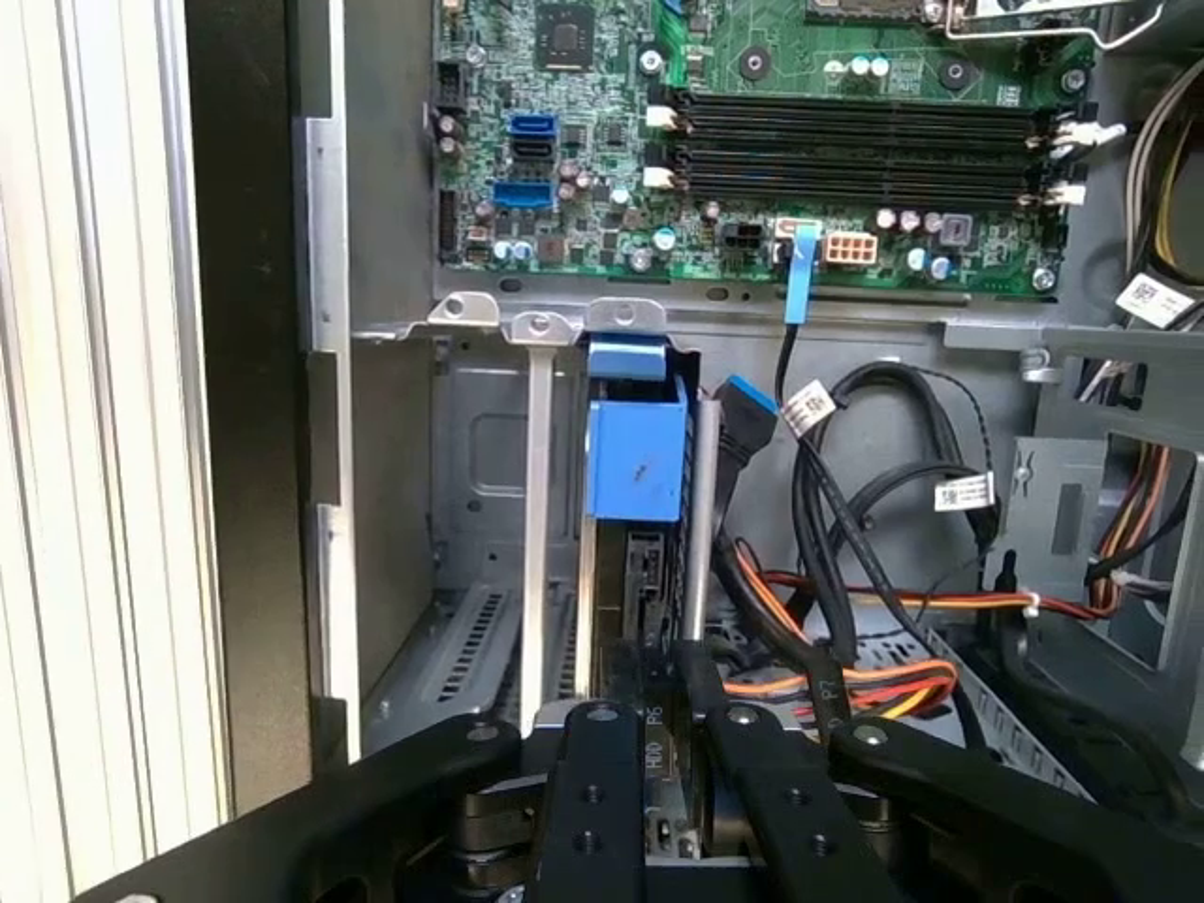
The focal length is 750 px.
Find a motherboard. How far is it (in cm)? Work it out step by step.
Location: (625, 140)
Opposite edges: (435, 149), (1056, 149)
Span in pixels = 1056 - 435 = 621 px
Physical span ≈ 23.0 cm
Distance = focal length × physical span / span in pixels = 750 × 23.0 / 621 = 27.8 cm
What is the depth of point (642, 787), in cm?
9.3
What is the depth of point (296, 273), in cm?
14.3
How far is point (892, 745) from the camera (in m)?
0.107
